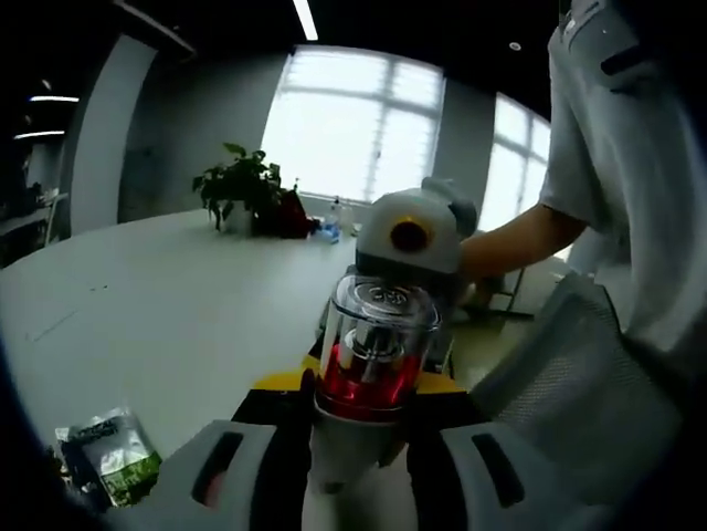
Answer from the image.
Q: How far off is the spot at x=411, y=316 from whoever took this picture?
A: It's about 8.4cm away.
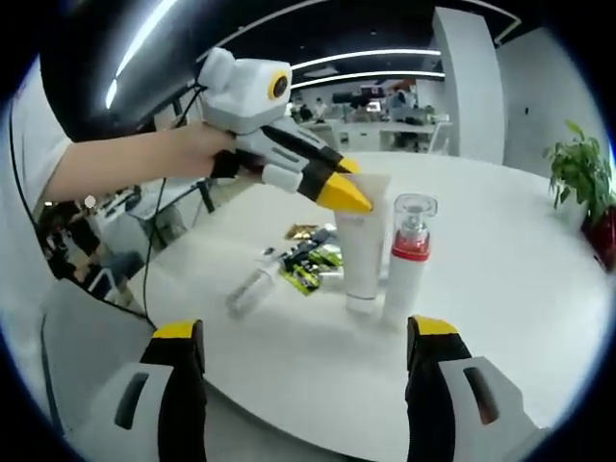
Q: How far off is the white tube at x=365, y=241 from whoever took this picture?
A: It's about 19.8cm away.
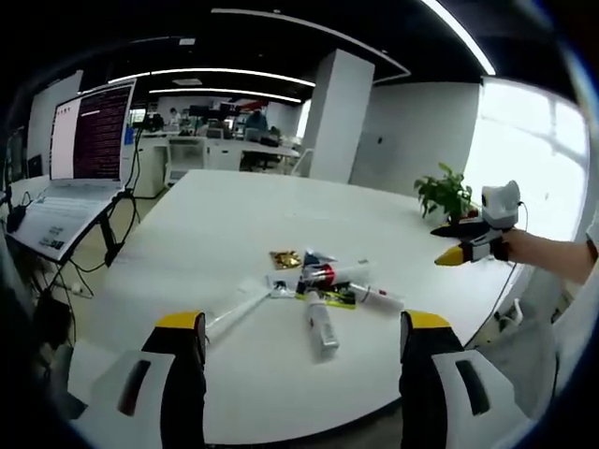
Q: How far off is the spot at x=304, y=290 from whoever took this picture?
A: It's about 35.4cm away.
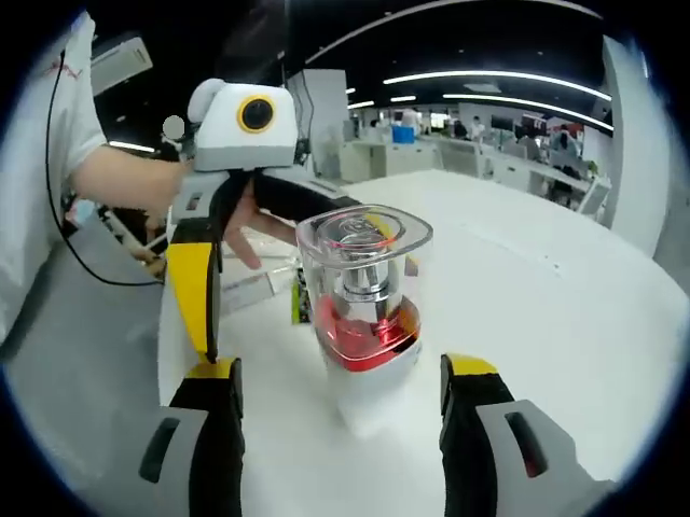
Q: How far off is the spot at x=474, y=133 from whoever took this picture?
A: It's about 381.6cm away.
